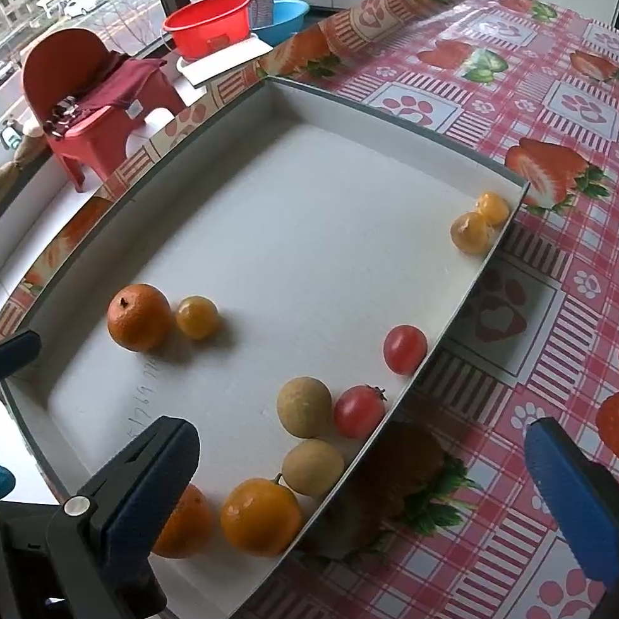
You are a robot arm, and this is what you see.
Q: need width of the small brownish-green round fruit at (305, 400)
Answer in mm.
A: 26 millimeters
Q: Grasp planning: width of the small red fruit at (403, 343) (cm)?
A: 2.0 centimeters
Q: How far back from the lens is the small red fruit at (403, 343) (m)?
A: 0.184 meters
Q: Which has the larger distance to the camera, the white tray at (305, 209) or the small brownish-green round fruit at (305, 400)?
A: the white tray
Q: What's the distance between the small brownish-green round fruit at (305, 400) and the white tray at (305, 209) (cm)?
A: 12.8 centimeters
